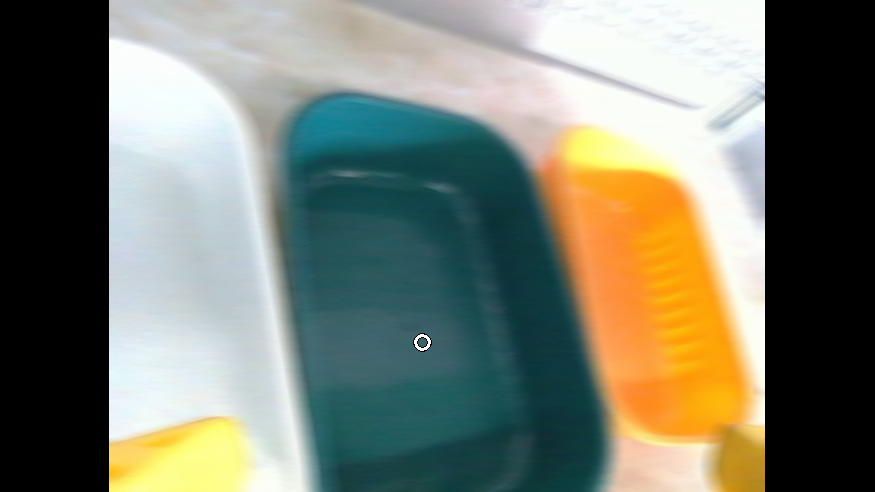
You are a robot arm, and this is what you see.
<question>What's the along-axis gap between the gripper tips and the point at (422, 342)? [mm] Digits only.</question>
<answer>178</answer>
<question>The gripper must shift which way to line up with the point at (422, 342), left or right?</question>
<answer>left</answer>
